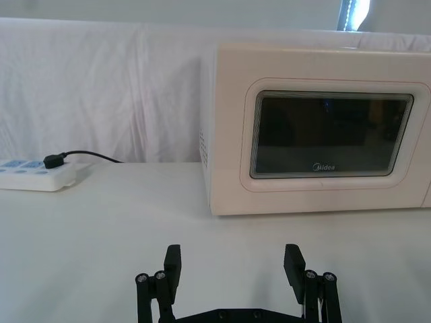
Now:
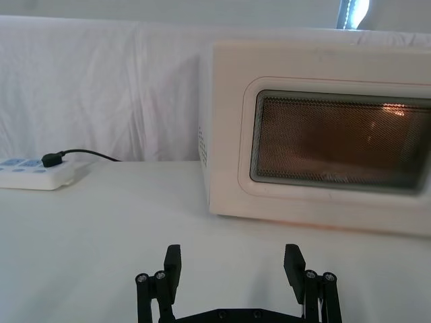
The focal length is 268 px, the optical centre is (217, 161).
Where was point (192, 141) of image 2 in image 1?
[193, 142]
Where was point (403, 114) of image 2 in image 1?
moved
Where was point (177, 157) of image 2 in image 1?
[178, 158]
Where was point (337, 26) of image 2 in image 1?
[338, 28]
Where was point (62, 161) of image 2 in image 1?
[63, 163]
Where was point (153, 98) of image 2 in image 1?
[155, 99]
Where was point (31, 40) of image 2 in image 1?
[34, 42]
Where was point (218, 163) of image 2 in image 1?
[219, 163]
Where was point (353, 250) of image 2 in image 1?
[354, 251]
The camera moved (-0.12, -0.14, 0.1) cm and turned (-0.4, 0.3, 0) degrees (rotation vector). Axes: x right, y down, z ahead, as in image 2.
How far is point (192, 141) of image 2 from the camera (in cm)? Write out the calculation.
Same point in image 1: (193, 142)
Lens distortion: small
Corrected for the turn = (193, 142) rotated by (0.4, -0.3, 0) degrees = (192, 140)
Disparity in y = 140 - 141 = -1 px, too small to triangulate
Depth ≈ 68.0 cm
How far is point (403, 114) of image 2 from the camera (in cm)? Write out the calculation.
Same point in image 1: it moved, so can't triangulate
Depth ≈ 36.0 cm
